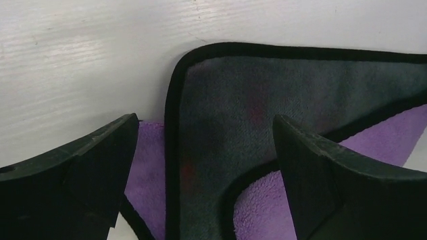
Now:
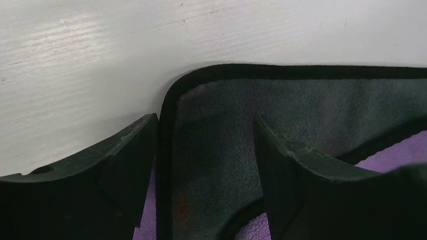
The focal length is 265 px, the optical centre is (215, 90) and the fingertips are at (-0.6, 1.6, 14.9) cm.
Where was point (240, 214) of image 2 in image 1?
[241, 179]
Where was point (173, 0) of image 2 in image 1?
out of view
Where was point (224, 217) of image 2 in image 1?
[227, 181]
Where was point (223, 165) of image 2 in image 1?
[225, 133]
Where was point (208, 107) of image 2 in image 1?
[212, 81]
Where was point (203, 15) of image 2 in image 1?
out of view
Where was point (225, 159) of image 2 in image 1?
[228, 128]
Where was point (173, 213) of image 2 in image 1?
[180, 174]
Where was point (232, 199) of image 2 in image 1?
[234, 164]
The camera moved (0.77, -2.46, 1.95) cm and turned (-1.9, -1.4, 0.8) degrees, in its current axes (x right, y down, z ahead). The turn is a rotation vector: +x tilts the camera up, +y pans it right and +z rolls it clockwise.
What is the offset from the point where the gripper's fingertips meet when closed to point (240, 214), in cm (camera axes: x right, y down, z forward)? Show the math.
Same point in image 1: (241, 179)
Lens distortion: small
Corrected for the turn = (241, 179) rotated by (1.9, 1.4, -0.8) degrees = (248, 169)
Parallax in y = 169 - 214 = -45 px
Pixels from centre = 169 - 90 = 79 px
Depth = (focal length × move down - pixels from centre × move ahead) / parallax = (265 × (-2.46) - 79 × 1.95) / (-45) = (-651.9 - 154.05) / (-45) = -805.95 / (-45) = 17.9 cm
Right of the camera = (x - centre x) × depth / focal length = (240 - 215) × 17.9 / 265 = 1.7 cm
Down from the camera = (y - centre y) × depth / focal length = (214 - 90) × 17.9 / 265 = 8.4 cm
From the fingertips = (right, down, depth) - fingertips = (1.7, 8.4, 17.9) - (-0.6, 1.6, 14.9) = (2.3, 6.8, 3.0) cm
Between the fingers? no
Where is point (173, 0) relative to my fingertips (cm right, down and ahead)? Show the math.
Same point in image 1: out of view, so can't triangulate
Estimated depth ≈ 14.7 cm
Right of the camera = (x - centre x) × depth / focal length = (173 - 215) × 14.7 / 265 = -2.3 cm
Down from the camera = (y - centre y) × depth / focal length = (0 - 90) × 14.7 / 265 = -5.0 cm
From the fingertips = (right, down, depth) - fingertips = (-2.3, -5.0, 14.7) - (-0.6, 1.6, 14.9) = (-1.7, -6.6, -0.2) cm
Between the fingers? no
